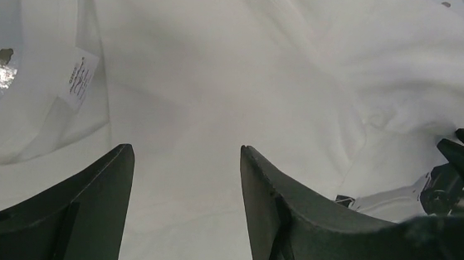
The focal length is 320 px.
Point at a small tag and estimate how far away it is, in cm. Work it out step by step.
Location: (74, 94)
Endpoints: (70, 106), (88, 52)
Span in the image = √((88 - 70)² + (106 - 52)²) = 57 px
Real span ≈ 3.5 cm
Distance = focal length · real span / span in the image = 320 · 3.5 / 57 = 19.6 cm
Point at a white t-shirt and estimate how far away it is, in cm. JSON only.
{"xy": [251, 31], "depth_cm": 21.4}
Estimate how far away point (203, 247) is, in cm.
25.4
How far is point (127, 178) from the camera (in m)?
0.13
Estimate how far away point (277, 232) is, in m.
0.08
